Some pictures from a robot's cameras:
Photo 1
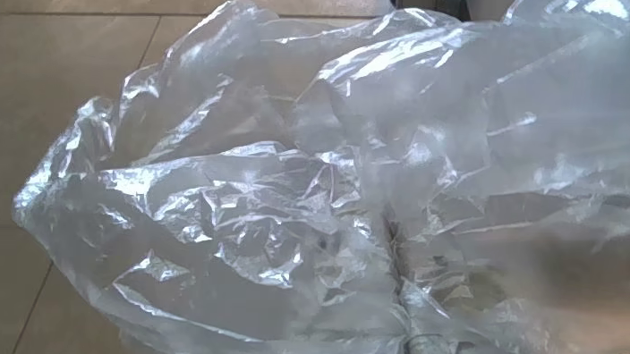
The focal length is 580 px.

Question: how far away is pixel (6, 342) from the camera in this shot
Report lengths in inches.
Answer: 32 in

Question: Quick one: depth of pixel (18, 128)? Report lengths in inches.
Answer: 44 in

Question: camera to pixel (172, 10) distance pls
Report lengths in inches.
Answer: 53 in

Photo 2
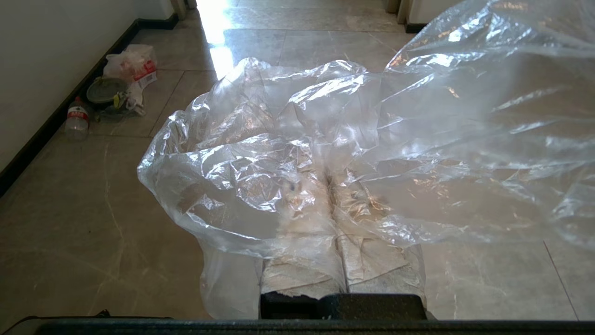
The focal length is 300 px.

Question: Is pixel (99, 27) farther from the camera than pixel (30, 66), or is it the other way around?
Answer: pixel (99, 27)

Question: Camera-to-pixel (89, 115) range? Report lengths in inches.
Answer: 43 in

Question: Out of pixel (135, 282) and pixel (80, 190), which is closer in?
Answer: pixel (135, 282)

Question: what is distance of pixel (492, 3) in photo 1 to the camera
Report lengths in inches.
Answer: 38 in

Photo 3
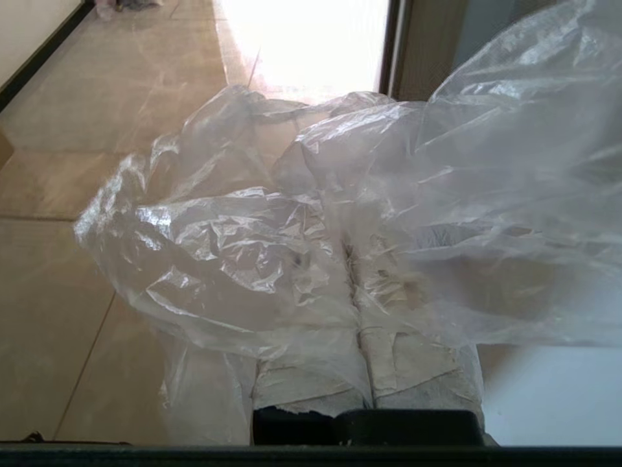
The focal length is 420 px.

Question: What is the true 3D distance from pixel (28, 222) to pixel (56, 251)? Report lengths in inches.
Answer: 5 in

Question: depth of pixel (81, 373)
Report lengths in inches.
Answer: 30 in

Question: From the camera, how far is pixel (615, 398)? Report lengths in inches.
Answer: 13 in

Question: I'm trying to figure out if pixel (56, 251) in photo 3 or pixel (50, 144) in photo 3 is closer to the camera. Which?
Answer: pixel (56, 251) in photo 3

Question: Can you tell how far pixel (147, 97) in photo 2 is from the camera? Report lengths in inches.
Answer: 47 in

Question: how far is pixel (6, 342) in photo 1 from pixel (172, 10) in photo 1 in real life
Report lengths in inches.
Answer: 33 in

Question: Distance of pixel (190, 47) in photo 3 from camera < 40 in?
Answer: no

